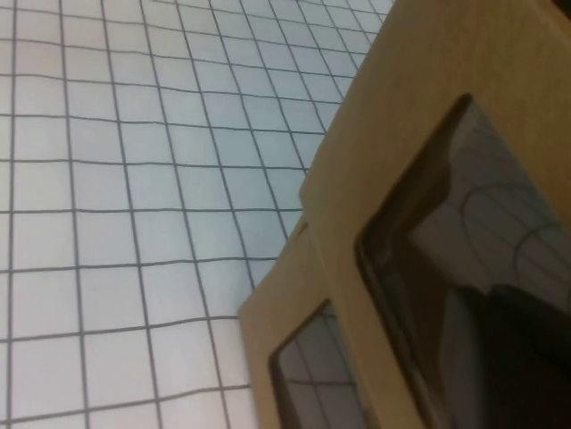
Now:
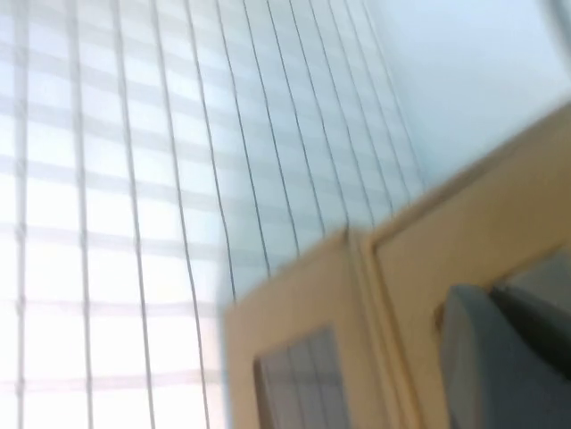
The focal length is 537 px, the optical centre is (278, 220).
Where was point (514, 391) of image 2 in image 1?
on the gripper
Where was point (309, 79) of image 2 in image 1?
[325, 62]
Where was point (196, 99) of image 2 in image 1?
[194, 105]
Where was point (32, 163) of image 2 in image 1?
[14, 198]
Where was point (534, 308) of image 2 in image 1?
on the gripper
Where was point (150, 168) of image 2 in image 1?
[144, 182]
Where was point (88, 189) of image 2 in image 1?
[76, 213]
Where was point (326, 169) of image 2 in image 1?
hidden
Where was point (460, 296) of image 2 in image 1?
on the gripper
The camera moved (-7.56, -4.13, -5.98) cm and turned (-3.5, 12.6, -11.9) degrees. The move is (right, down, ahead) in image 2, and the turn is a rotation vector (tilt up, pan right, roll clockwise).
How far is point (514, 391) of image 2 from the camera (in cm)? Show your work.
Match in image 1: it moves with the camera, so can't triangulate
Estimated depth ≈ 4.7 cm
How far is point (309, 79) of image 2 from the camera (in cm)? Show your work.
Match in image 1: (325, 62)
Lens distortion: small
With the camera's turn undone = (325, 62) rotated by (3.5, -12.6, 11.9) degrees = (243, 27)
Parallax in x = 243 - 309 = -66 px
Pixels from centre = 243 - 278 = -35 px
Depth = (focal length × move right - pixels from centre × move ahead) / parallax = (537 × (-7.56) - (-35) × (-5.98)) / (-66) = (-4059.72 - 209.3) / (-66) = -4269.02 / (-66) = 64.7 cm
